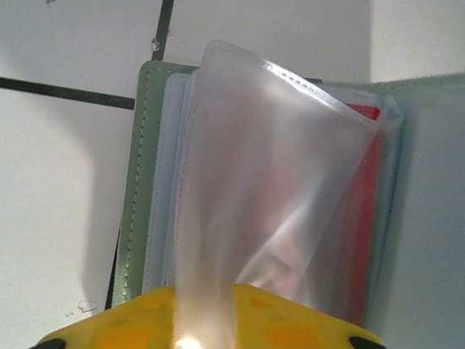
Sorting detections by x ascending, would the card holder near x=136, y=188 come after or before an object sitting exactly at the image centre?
before

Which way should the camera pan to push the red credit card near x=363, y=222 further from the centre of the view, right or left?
left

